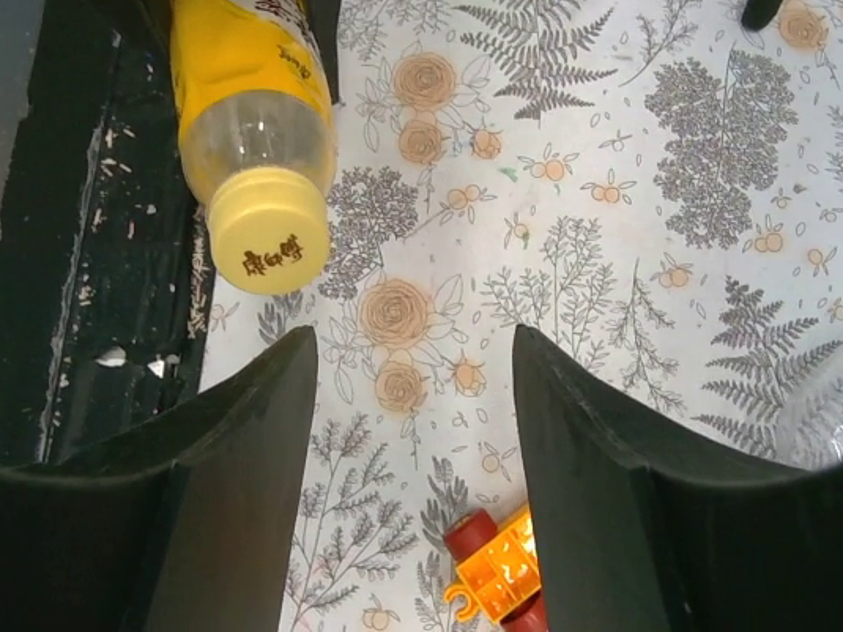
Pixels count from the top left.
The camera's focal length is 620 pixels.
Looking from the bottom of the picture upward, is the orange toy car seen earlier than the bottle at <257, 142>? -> Yes
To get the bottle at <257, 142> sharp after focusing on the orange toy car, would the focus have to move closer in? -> Yes
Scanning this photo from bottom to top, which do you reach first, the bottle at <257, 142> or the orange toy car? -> The orange toy car
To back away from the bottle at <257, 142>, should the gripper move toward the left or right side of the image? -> Right
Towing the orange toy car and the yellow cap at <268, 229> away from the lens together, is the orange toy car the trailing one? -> No
